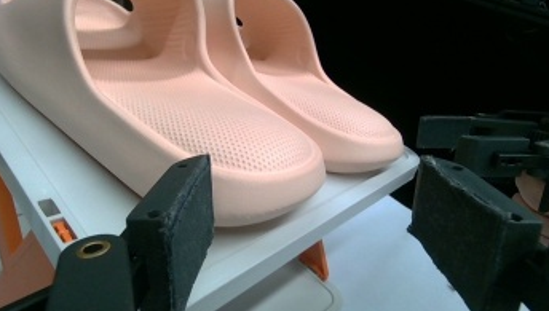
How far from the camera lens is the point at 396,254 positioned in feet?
1.455

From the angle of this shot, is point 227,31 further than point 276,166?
Yes

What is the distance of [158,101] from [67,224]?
0.064 metres

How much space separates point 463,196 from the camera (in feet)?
0.237

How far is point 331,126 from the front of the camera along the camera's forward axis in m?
0.197

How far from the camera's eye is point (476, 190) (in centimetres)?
7.1

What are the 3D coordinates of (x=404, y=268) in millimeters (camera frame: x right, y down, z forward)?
(161, 140, 423)

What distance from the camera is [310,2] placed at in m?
1.509

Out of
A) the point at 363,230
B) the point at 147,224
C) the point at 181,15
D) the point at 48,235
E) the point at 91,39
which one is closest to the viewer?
the point at 147,224

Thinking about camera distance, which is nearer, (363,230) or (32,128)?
(32,128)

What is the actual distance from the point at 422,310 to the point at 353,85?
1.182m

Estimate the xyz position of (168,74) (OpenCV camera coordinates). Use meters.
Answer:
(-0.064, -0.049, 0.211)

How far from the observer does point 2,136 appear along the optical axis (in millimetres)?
153

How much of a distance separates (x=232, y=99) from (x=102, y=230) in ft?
0.307

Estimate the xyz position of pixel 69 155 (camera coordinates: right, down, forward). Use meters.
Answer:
(-0.091, 0.000, 0.157)

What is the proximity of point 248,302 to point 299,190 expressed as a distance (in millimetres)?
212

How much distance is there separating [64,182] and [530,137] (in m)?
0.289

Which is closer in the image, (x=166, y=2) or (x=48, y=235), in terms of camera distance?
(x=48, y=235)

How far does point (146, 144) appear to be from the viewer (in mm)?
135

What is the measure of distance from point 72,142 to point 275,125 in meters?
0.096

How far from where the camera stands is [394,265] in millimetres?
424

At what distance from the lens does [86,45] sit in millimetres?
241

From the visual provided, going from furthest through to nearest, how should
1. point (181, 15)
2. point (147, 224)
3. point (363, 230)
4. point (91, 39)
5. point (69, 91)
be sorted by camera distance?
point (363, 230) → point (91, 39) → point (181, 15) → point (69, 91) → point (147, 224)
